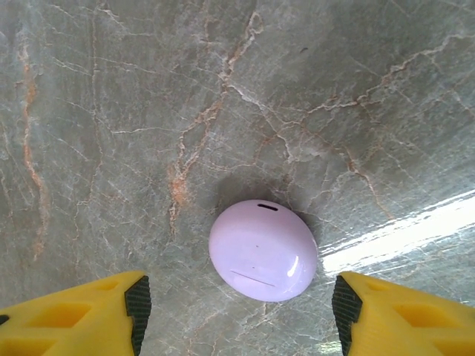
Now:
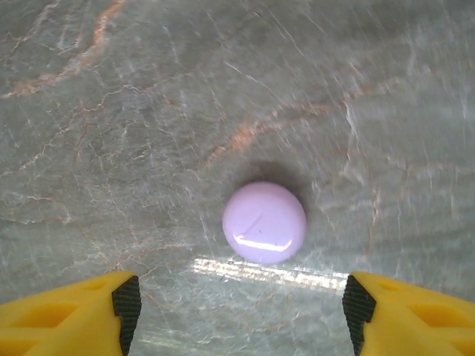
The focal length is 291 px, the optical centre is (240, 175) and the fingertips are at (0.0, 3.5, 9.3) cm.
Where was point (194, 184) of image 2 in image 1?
[180, 254]
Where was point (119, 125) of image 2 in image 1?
[99, 237]
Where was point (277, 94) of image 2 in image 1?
[169, 127]
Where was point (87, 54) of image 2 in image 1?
[42, 197]
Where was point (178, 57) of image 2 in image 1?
[84, 155]
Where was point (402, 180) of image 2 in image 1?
[364, 118]
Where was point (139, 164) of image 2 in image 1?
[134, 260]
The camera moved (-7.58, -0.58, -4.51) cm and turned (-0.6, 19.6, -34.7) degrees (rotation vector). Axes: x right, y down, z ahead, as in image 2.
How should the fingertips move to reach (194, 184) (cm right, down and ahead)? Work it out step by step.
Match in image 1: (180, 254)
Lens distortion: small
Without the rotation = (180, 254) rotated by (0.6, -19.6, 34.7) degrees = (28, 175)
Shift in x = 28 - 194 = -166 px
Pixels from centre = 28 - 240 = -212 px
Depth = (focal length · move right - pixels from centre · move ahead) / shift = (291 · (-7.58) - (-212) · (-4.51)) / (-166) = (-2205.78 - 956.12) / (-166) = -3161.9 / (-166) = 19.0 cm
Right of the camera = (x - centre x) · depth / focal length = (194 - 240) · 19.0 / 291 = -3.0 cm
Down from the camera = (y - centre y) · depth / focal length = (184 - 175) · 19.0 / 291 = 0.6 cm
From the fingertips = (right, down, depth) - fingertips = (-3.0, 0.6, 19.0) - (0.0, 3.5, 9.3) = (-3.0, -2.9, 9.7) cm
Between the fingers? no
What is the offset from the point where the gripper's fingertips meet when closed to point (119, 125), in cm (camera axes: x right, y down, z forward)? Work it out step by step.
Match in image 1: (99, 237)
Lens distortion: small
Without the rotation = (99, 237) rotated by (0.6, -19.6, 34.7) degrees = (-63, 98)
Shift in x = -63 - 119 = -182 px
Pixels from centre = -63 - 240 = -303 px
Depth = (focal length · move right - pixels from centre · move ahead) / shift = (291 · (-7.58) - (-303) · (-4.51)) / (-182) = (-2205.78 - 1366.53) / (-182) = -3572.31 / (-182) = 19.6 cm
Right of the camera = (x - centre x) · depth / focal length = (119 - 240) · 19.6 / 291 = -8.1 cm
Down from the camera = (y - centre y) · depth / focal length = (125 - 175) · 19.6 / 291 = -3.4 cm
From the fingertips = (right, down, depth) - fingertips = (-8.1, -3.4, 19.6) - (0.0, 3.5, 9.3) = (-8.1, -6.9, 10.3) cm
Between the fingers? no
